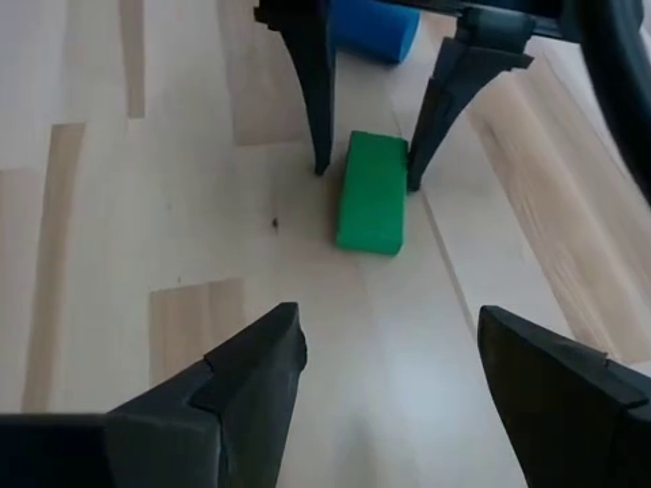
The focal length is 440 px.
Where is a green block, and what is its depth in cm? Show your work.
Pixel: (375, 185)
Edges: (343, 189), (405, 196)
Apparent size = sqrt((405 - 343)^2 + (196 - 189)^2) = 62 px
Actual size ≈ 2.9 cm
Distance from the camera = focal length * actual size / apparent size = 440 * 2.9 / 62 = 20.6 cm
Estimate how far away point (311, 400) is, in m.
0.169
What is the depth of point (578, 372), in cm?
7.0
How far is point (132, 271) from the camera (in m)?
0.186
